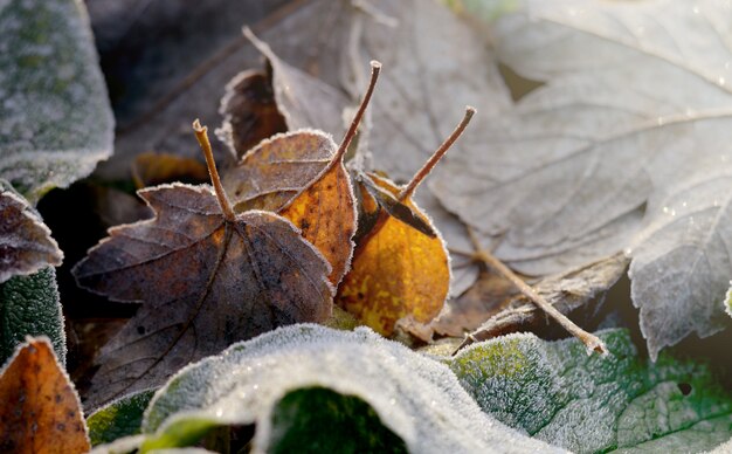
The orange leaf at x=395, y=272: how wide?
The orange leaf at x=395, y=272 is roughly 24 mm across.

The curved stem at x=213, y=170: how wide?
The curved stem at x=213, y=170 is roughly 2 mm across.

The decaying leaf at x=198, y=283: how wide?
The decaying leaf at x=198, y=283 is roughly 53 mm across.

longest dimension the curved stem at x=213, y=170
Tip to tip, the curved stem at x=213, y=170 measures about 24 mm.

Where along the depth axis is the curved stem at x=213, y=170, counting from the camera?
Looking through the camera, the curved stem at x=213, y=170 is about 258 mm away.

